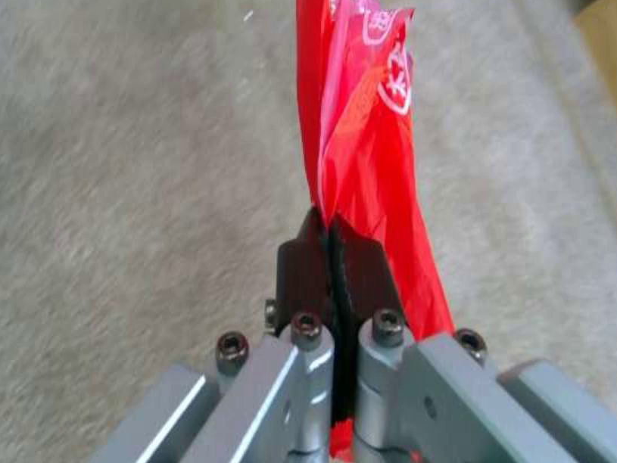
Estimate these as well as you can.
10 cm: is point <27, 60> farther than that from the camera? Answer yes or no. yes
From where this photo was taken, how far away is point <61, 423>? about 16.9 cm
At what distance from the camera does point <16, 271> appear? about 17.3 cm
